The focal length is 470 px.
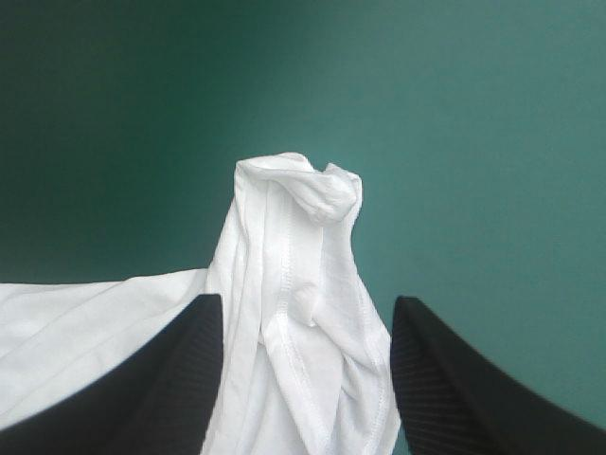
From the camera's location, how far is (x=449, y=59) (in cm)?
34.8

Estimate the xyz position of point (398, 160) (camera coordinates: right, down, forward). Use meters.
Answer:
(0.069, -0.032, 0.334)

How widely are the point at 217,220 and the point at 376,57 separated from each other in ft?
0.551

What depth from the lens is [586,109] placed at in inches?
13.30

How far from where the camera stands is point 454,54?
0.348 metres

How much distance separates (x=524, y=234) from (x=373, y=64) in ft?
0.527

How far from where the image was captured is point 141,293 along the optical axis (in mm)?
322

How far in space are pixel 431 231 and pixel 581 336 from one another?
116 millimetres

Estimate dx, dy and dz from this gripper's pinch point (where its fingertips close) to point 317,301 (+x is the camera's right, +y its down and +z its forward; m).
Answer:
(0.009, 0.033, 0.193)

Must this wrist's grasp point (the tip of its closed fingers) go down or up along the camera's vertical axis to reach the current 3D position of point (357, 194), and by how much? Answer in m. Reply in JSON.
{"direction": "up", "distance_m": 0.040}

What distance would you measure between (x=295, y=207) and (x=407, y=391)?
0.724ft

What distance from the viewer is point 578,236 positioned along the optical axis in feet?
1.051

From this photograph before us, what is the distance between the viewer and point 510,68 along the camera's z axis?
345mm

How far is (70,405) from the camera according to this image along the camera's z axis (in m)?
0.071

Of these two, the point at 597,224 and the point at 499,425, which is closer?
the point at 499,425

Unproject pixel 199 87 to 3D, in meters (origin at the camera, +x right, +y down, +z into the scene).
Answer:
(-0.076, -0.087, 0.349)

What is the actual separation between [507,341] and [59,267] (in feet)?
1.004

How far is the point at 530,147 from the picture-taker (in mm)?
333

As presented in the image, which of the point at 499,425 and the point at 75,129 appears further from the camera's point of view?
the point at 75,129

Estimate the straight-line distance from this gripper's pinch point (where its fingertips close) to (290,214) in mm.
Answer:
200

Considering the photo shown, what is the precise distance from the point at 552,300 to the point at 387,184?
0.132 metres

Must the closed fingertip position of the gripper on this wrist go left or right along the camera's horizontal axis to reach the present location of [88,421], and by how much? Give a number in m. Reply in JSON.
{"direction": "left", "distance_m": 0.031}

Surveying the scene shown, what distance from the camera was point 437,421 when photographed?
0.284 feet

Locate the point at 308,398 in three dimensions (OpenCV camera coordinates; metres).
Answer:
(0.004, 0.125, 0.305)
